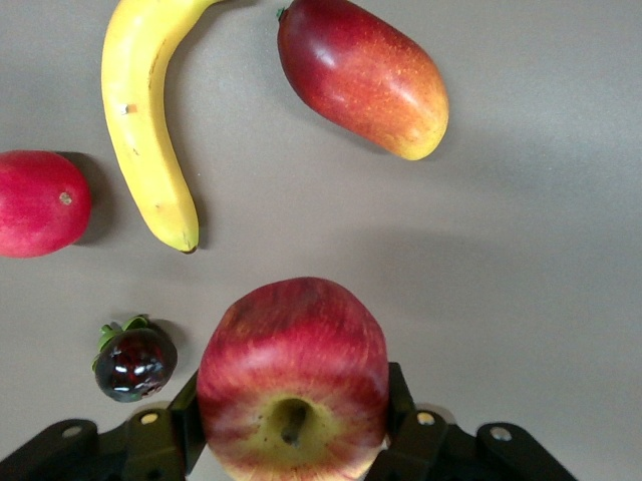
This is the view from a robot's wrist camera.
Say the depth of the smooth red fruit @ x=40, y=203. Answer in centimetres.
24.9

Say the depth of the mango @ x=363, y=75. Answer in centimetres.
21.4

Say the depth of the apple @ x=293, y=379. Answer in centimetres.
11.4

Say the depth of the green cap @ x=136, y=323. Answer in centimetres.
33.0

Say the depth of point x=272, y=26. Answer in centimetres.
26.0

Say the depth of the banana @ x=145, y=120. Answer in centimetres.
25.1

